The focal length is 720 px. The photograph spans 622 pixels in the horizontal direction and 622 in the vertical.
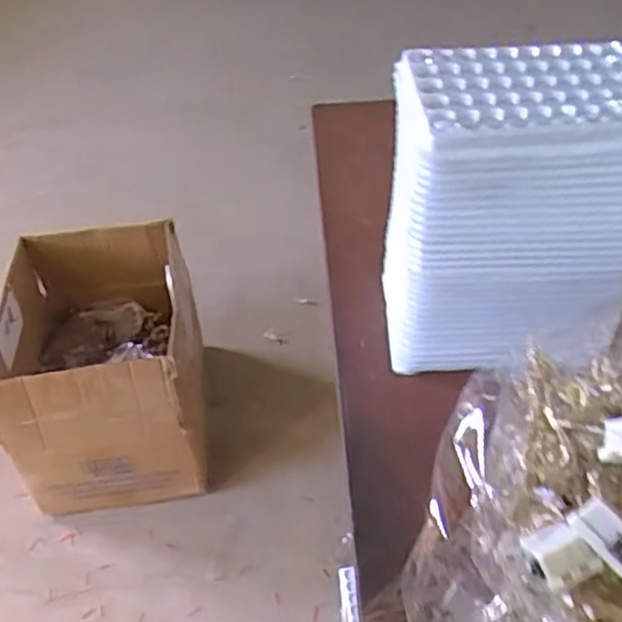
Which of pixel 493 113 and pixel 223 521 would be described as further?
pixel 223 521

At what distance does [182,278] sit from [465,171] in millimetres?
1019

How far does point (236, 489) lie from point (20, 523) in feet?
1.169

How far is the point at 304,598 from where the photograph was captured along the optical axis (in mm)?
1088

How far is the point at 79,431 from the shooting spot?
3.552ft

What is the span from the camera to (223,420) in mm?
1368

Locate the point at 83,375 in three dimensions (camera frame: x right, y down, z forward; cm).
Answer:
(-32.0, 9.2, 103.5)

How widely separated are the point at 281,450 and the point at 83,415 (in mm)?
381

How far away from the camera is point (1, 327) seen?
1182 mm

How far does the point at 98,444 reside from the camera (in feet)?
3.614

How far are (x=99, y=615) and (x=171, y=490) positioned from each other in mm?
213

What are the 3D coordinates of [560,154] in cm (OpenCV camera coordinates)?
(11.9, -7.4, 34.3)

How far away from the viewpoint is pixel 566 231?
37.1cm

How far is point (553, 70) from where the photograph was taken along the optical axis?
1.231 feet

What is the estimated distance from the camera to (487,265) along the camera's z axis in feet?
1.267

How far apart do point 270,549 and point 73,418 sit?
0.369 metres

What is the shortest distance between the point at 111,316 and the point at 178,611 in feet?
1.799

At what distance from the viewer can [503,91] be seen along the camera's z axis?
1.186 ft

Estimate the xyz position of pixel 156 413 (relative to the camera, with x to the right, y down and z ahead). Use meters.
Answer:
(-0.227, 0.152, 1.078)

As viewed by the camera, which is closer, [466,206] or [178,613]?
[466,206]

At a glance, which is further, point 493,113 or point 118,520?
point 118,520

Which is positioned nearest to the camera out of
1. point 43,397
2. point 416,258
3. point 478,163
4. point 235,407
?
point 478,163

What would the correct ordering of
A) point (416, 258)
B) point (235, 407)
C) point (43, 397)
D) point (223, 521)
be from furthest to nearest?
point (235, 407)
point (223, 521)
point (43, 397)
point (416, 258)
